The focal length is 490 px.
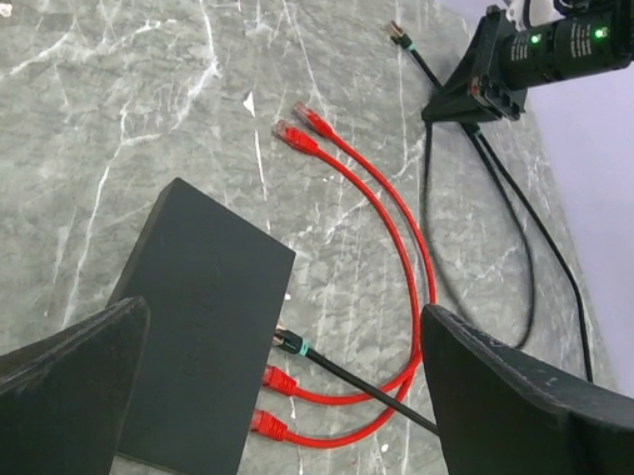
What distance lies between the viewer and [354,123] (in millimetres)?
491

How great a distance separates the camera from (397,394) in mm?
403

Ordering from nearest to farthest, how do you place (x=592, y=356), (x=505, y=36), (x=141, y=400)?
(x=141, y=400)
(x=505, y=36)
(x=592, y=356)

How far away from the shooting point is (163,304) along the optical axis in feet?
0.882

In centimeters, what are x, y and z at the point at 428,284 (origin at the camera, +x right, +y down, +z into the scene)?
(10.9, 4.6, 48.2)

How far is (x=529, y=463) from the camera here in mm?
77

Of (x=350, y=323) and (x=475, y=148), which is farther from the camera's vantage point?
(x=475, y=148)

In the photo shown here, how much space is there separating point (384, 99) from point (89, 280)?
38.0 cm

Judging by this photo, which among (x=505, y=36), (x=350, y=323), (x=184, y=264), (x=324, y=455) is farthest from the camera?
(x=505, y=36)

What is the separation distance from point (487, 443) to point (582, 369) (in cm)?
65.7

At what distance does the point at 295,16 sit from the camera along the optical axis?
48.4 cm

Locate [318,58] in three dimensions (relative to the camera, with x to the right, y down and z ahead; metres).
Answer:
(0.001, -0.176, 0.486)

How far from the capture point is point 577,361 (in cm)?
65.0

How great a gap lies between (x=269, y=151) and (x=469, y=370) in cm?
31.9

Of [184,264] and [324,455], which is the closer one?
[184,264]

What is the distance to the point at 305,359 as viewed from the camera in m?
0.355

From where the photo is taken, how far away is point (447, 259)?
0.520m

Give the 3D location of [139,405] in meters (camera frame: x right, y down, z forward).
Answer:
(-0.091, 0.086, 0.243)

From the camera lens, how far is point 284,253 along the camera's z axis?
0.341 m

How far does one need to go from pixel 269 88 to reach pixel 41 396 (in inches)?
14.65

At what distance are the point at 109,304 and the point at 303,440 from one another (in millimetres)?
151

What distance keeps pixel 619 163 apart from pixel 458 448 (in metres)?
0.815

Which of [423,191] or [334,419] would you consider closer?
[334,419]
